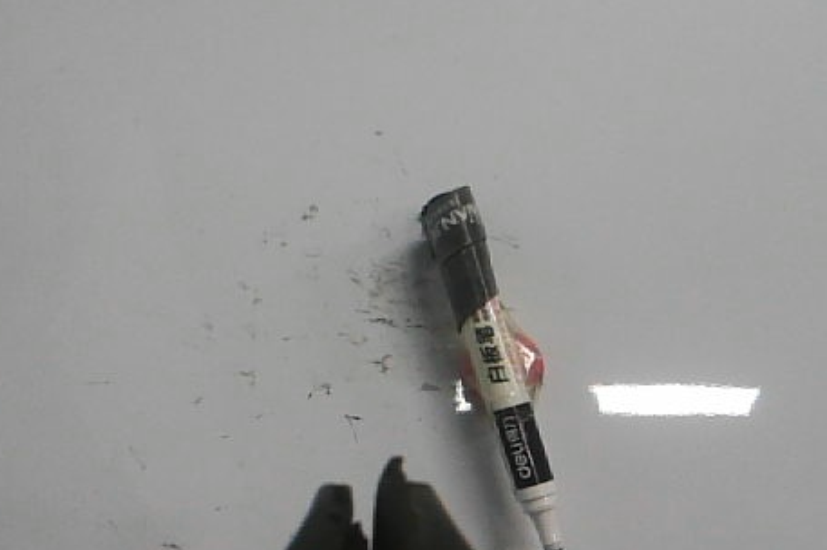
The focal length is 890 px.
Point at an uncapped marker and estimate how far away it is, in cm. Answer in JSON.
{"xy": [498, 388], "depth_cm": 30.9}
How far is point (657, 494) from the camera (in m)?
0.332
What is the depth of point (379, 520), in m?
0.122
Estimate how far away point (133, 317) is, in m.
0.340
